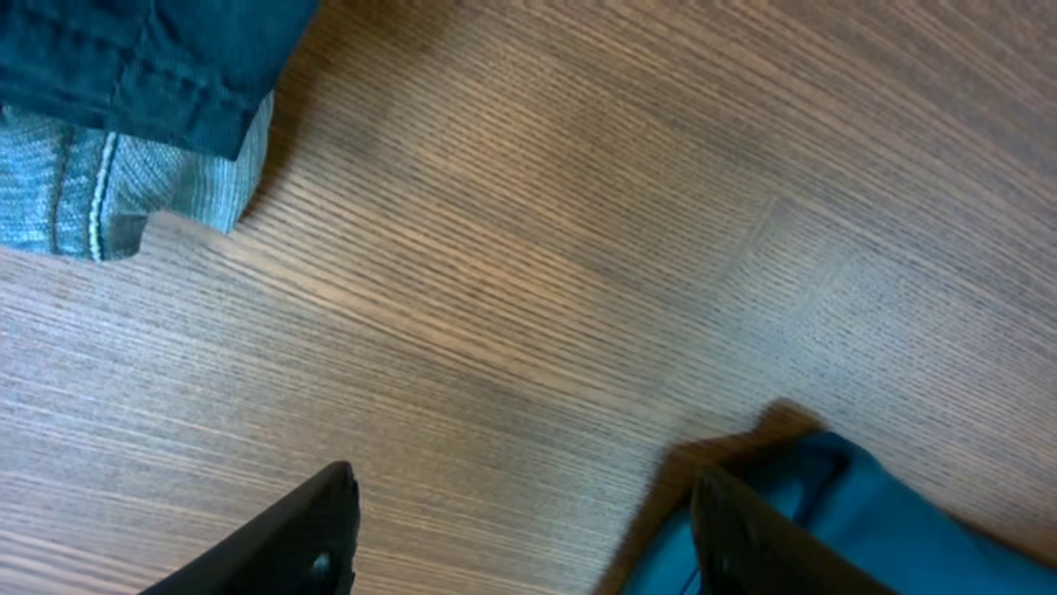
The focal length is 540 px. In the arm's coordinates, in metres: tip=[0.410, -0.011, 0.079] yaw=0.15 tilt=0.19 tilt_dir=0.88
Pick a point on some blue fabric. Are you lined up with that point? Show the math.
Blue fabric: at (828, 485)
Spot straight below the gripper: (489, 311)
Error right in the picture ~ 0.137 m
Error up in the picture ~ -0.078 m
Picture right, in the arm's axes = (cos(yaw), sin(yaw)) = (cos(0.15), sin(0.15)) = (0.989, 0.149)
Picture up, in the arm's axes = (-sin(yaw), cos(yaw)) = (-0.149, 0.989)
Move = error right * picture right + error up * picture up = 0.137 * (0.989, 0.149) + (-0.078) * (-0.149, 0.989) = (0.147, -0.057) m
Target = tip + move = (0.410, -0.011) + (0.147, -0.057) = (0.557, -0.068) m
Length of the move = sqrt(0.147**2 + (-0.057)**2) = 0.158 m
Lined up (within 0.02 m)? 0.158 >= 0.02, so no
